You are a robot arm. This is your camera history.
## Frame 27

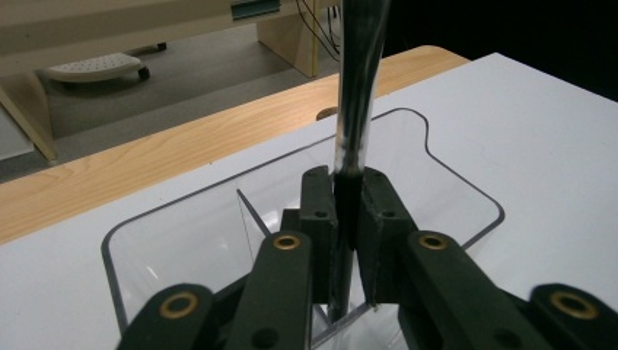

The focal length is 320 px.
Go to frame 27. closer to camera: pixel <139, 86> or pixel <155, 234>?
pixel <155, 234>
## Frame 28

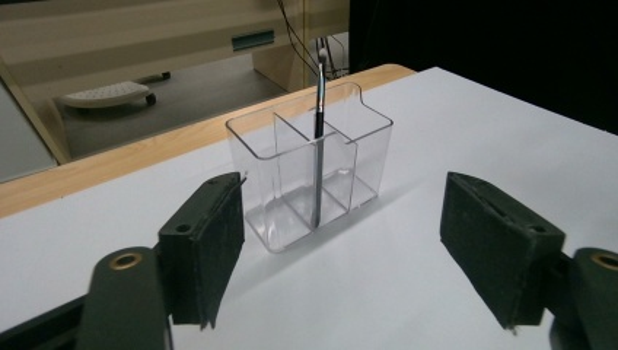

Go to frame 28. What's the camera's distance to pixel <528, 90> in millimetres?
1068
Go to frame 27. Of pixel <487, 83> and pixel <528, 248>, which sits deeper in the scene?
pixel <487, 83>
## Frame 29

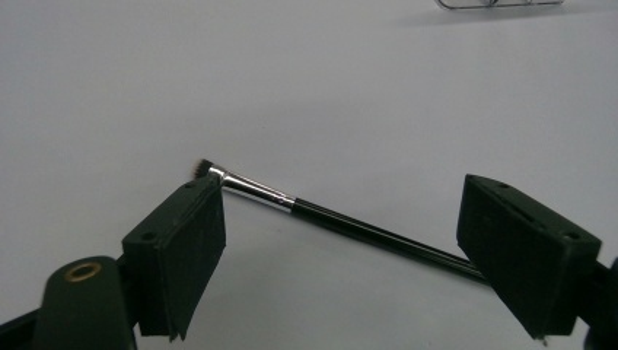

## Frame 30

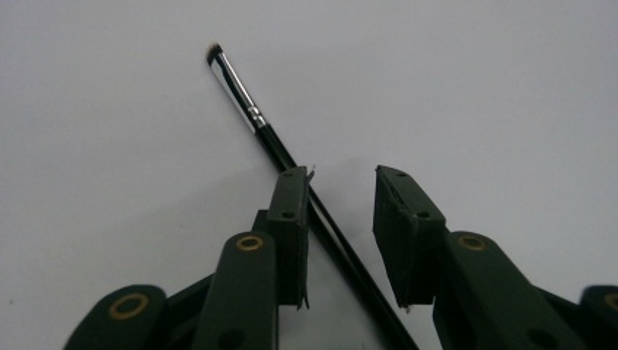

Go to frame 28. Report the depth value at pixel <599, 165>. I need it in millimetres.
358
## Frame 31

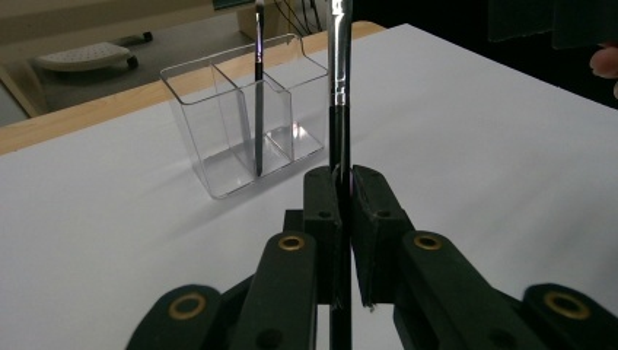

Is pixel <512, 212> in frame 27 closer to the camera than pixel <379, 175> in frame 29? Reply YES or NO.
NO
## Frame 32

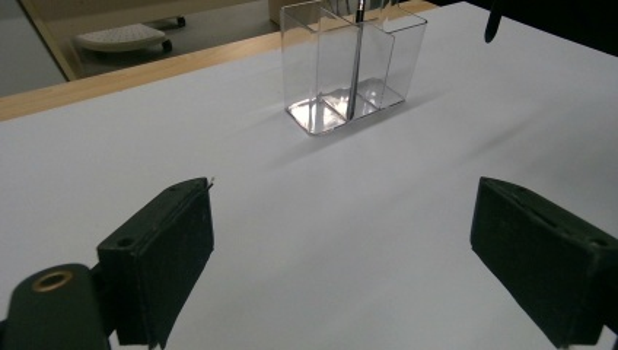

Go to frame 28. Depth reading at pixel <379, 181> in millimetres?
306
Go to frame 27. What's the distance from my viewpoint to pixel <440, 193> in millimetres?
138
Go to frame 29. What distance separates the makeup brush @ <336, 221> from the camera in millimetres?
139
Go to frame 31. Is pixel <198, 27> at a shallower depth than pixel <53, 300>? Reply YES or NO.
NO
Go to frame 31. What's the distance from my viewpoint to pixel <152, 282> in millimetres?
229
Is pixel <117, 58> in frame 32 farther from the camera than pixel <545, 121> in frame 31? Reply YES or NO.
YES
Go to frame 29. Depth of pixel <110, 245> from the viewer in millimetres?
123
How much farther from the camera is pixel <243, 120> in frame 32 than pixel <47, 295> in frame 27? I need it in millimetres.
140
